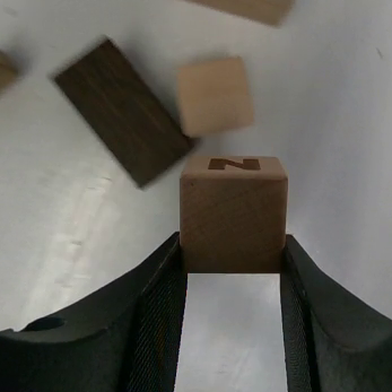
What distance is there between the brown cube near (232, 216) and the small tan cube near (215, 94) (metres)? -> 0.075 metres
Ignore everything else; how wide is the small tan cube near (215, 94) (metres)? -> 0.031 metres
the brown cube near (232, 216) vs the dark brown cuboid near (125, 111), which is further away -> the dark brown cuboid
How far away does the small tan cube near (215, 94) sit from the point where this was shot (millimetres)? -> 184 millimetres
